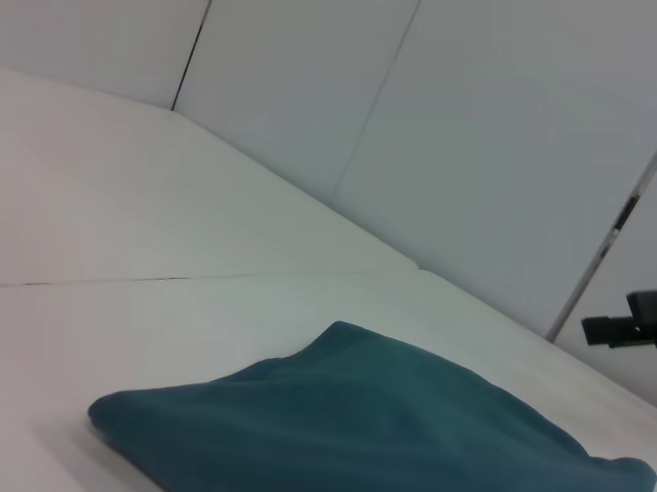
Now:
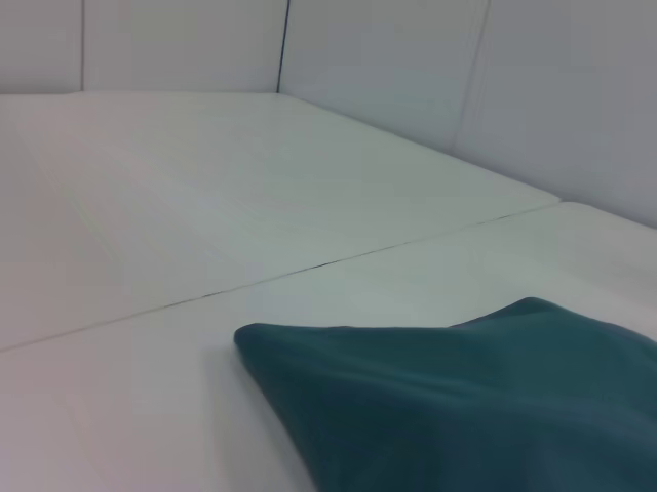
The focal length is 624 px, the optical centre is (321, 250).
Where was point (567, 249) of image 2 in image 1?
[414, 311]
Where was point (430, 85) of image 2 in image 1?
[322, 136]
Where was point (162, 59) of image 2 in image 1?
[56, 46]
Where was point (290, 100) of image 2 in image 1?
[183, 120]
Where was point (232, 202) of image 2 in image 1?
[92, 199]
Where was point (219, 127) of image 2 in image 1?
[100, 126]
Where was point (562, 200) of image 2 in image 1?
[420, 268]
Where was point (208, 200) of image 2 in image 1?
[66, 191]
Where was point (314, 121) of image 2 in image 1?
[203, 144]
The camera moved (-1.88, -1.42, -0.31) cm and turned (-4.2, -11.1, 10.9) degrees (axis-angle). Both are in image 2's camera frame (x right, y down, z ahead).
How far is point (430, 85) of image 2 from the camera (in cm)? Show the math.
Match in image 1: (322, 136)
Lens distortion: small
Corrected for the turn = (322, 136) rotated by (4.2, 11.1, -10.9) degrees = (418, 76)
Shift in x = 418 − 430 = -12 px
Pixels from centre = 418 − 321 = 97 px
Depth = (focal length × move right − pixels from centre × move ahead) / shift = (624 × (-1.88) − 97 × (-0.31)) / (-12) = (-1173.12 − (-30.07)) / (-12) = -1143.05 / (-12) = 95.3 cm
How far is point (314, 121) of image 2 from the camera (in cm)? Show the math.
Match in image 1: (203, 144)
Lens distortion: small
Corrected for the turn = (203, 144) rotated by (4.2, 11.1, -10.9) degrees = (302, 112)
Shift in x = 302 − 314 = -12 px
Pixels from centre = 302 − 321 = -19 px
Depth = (focal length × move right − pixels from centre × move ahead) / shift = (624 × (-1.88) − (-19) × (-0.31)) / (-12) = (-1173.12 − 5.89) / (-12) = -1179.01 / (-12) = 98.3 cm
